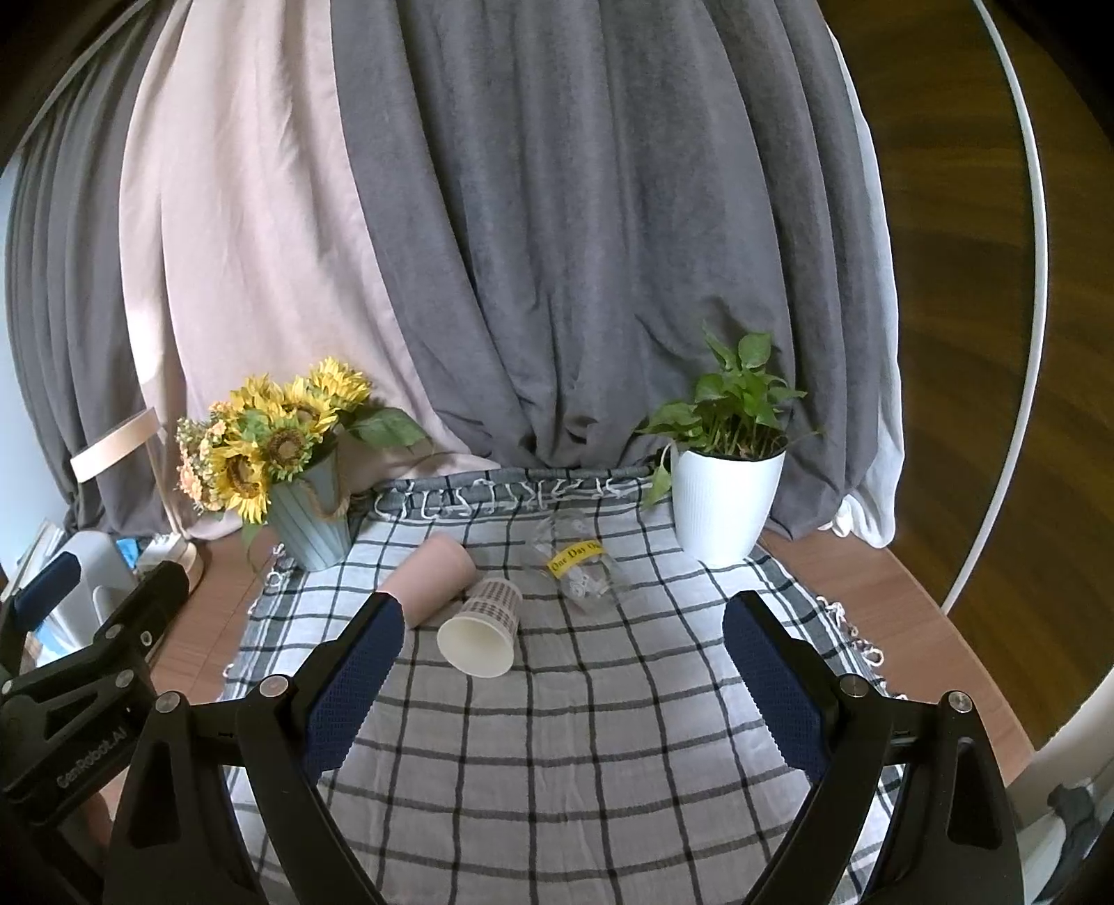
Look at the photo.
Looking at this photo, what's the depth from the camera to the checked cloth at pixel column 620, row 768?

Roughly 29.5 cm.

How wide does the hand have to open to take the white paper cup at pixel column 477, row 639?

Roughly 6.6 cm.

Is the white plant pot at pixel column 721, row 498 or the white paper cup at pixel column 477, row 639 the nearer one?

The white paper cup.

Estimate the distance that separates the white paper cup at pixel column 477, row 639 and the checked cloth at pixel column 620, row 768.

Roughly 17.4 cm.

